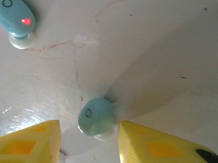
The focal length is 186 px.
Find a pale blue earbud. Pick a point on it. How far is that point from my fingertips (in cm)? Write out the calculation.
Where the fingertips would meet: pixel (89, 129), depth ~ 9.4 cm
Pale blue earbud: pixel (96, 116), depth ~ 9.0 cm
Ahead = object depth - fingertip depth = 9.0 - 9.4 = -0.4 cm
Right of the fingertips ~ 0.4 cm
Down from the fingertips ~ -0.8 cm
Straight-line distance = sqrt(ahead**2 + right**2 + down**2) = sqrt((-0.4)**2 + 0.4**2 + (-0.8)**2) = 1.0 cm
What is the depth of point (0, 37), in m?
0.115
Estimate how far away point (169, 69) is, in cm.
7.1
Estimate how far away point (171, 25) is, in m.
0.063
